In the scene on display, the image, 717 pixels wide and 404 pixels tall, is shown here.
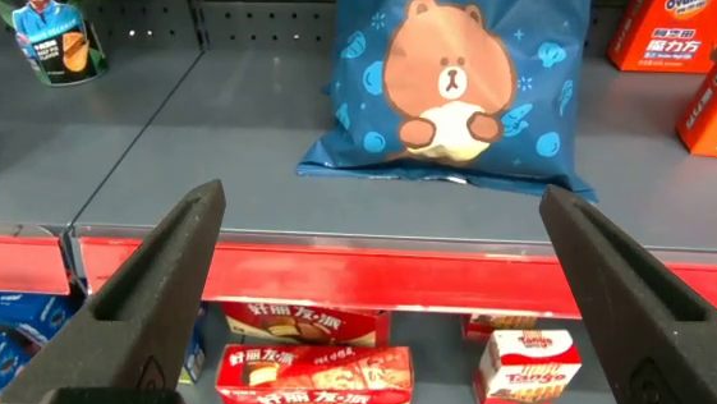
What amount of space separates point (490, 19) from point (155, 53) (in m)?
0.39

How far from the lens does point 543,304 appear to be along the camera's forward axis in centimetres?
28.3

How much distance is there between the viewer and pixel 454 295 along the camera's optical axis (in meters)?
0.28

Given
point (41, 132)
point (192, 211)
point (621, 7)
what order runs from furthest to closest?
point (621, 7)
point (41, 132)
point (192, 211)

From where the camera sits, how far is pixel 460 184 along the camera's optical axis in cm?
31.8

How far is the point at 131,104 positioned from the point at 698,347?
44.5cm

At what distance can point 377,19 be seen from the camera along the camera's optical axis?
27.2 centimetres

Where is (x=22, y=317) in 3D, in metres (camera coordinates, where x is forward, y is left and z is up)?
(0.559, 0.456, -0.157)

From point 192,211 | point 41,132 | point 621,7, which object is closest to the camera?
point 192,211

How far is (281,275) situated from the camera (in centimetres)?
27.9

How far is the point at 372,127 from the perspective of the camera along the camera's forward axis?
0.965 ft

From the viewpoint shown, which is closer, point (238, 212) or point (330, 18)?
point (238, 212)

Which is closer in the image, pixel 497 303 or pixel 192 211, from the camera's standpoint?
pixel 192 211

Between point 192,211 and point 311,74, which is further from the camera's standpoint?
point 311,74

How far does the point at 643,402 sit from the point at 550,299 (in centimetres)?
21.7

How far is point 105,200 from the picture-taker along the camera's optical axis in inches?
11.75

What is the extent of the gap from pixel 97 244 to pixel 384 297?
194mm

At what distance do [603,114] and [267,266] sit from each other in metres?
0.34

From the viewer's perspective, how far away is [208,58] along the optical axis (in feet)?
1.56

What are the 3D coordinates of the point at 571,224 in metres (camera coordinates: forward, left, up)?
(0.106, -0.054, -0.006)

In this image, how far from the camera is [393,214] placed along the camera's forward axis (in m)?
0.29

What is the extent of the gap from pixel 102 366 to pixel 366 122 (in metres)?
0.25

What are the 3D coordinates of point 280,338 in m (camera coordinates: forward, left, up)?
(0.655, 0.122, -0.214)
